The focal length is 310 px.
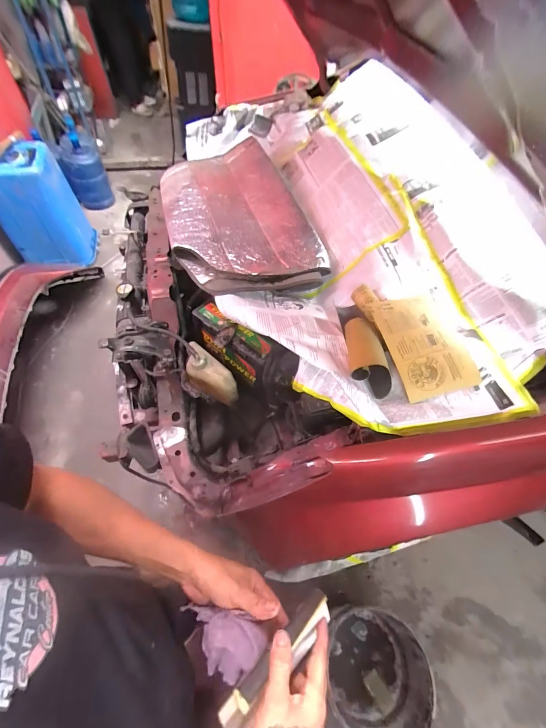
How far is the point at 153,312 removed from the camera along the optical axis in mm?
772

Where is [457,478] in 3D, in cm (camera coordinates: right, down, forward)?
(31.3, 19.4, 51.9)

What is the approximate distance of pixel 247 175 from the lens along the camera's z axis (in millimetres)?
964

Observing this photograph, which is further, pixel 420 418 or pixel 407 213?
pixel 407 213

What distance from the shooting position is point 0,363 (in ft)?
3.87

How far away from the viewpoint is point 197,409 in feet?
2.86

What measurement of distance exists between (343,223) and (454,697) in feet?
5.07

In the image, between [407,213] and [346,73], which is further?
[346,73]

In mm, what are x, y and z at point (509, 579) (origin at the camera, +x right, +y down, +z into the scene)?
(853, 777, 1100)

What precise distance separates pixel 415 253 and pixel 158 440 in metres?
0.77

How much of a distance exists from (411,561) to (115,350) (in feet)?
4.27

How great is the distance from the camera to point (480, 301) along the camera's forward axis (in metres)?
0.62

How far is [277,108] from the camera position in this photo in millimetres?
1227

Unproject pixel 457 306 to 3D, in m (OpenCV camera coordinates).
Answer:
(0.389, -0.121, 0.645)

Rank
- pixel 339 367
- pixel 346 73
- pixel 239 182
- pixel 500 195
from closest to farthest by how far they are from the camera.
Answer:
pixel 339 367 → pixel 500 195 → pixel 239 182 → pixel 346 73

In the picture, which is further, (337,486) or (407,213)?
(407,213)

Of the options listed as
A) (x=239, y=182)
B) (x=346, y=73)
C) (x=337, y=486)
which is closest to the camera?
(x=337, y=486)

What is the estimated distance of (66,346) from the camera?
67.94 inches

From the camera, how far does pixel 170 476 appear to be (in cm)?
73.8

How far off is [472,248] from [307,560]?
2.656 feet

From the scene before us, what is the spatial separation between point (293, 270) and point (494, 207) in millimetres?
471

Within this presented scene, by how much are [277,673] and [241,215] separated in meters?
1.00

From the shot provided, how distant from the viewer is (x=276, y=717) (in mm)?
313
